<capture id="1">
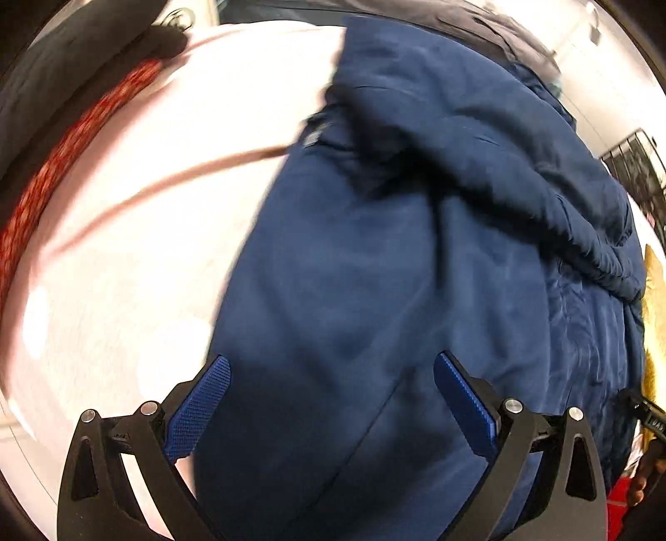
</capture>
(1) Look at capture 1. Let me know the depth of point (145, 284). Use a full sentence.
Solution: The camera is separated from point (145, 284) by 5.8 in.
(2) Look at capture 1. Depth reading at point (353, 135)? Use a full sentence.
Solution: The distance from the camera to point (353, 135) is 5.8 in.
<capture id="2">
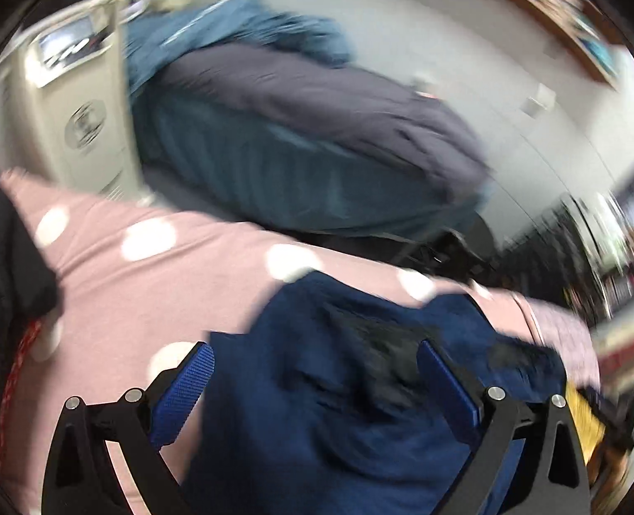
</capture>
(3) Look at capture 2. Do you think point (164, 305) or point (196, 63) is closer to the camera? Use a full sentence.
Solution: Comparing point (164, 305) with point (196, 63), the nearer to the camera is point (164, 305).
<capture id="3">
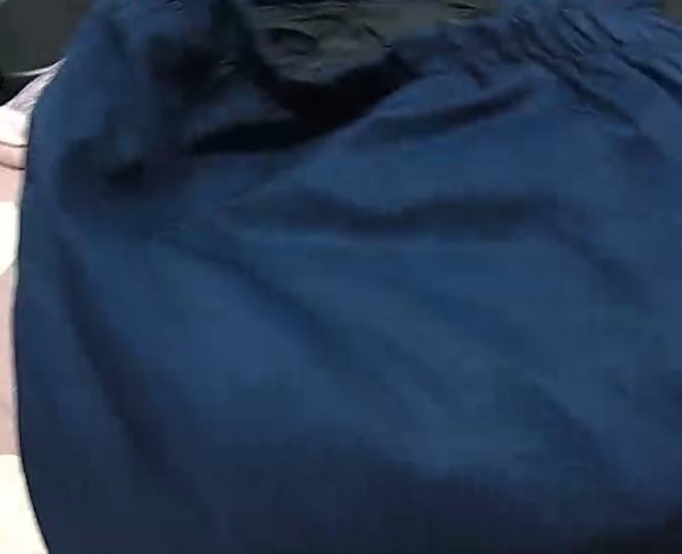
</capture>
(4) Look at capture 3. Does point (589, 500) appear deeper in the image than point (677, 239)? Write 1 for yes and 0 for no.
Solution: 0
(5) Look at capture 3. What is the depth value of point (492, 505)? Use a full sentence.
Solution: Point (492, 505) is at a depth of 6.8 in.
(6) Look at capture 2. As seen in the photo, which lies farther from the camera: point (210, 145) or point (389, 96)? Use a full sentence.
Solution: For point (210, 145) versus point (389, 96), the deeper object is point (210, 145).
